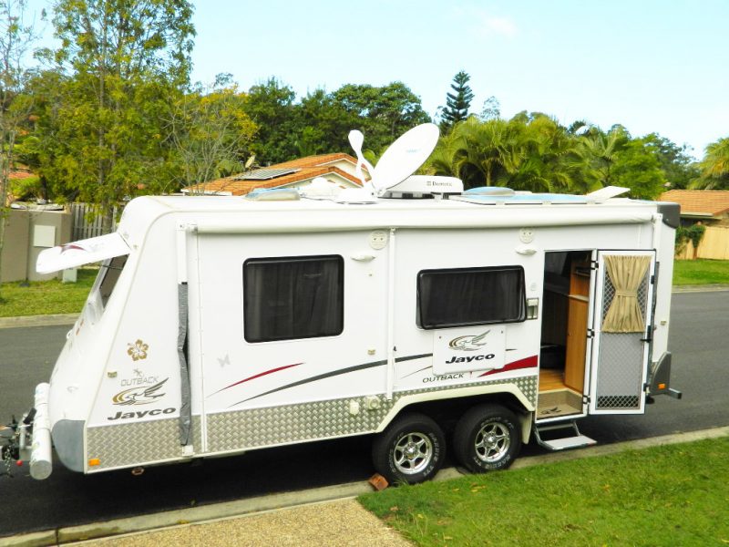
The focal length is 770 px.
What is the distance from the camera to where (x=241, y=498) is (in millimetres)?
6977

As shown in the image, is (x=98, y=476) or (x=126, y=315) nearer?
(x=126, y=315)

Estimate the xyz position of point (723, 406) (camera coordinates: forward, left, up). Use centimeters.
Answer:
(1033, -482, -178)

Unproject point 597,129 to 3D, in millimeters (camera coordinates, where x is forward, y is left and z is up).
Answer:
(35688, -10789, 6693)

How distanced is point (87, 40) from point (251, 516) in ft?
51.3

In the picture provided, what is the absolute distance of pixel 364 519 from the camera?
6.21 meters

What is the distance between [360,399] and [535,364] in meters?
1.85

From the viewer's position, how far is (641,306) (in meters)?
7.69

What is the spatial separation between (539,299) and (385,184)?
6.16 feet

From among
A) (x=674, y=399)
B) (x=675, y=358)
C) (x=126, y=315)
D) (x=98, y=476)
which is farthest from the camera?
(x=675, y=358)

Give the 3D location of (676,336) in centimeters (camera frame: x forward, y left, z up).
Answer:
(1505, -610, -124)

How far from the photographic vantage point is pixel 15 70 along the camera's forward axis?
16969 mm

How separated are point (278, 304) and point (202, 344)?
2.33 feet

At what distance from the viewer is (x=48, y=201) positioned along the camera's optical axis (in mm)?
27781

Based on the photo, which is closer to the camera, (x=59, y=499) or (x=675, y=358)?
(x=59, y=499)

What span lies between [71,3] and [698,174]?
172 ft

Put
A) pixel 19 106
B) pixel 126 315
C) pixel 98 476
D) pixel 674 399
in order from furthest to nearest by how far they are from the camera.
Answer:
pixel 19 106 → pixel 674 399 → pixel 98 476 → pixel 126 315

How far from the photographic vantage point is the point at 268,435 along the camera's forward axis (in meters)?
6.49

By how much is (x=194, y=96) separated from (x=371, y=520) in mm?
15264

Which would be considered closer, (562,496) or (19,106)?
(562,496)

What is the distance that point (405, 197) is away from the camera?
788 cm

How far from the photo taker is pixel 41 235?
19.5 metres

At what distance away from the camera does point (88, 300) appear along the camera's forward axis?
7023 mm
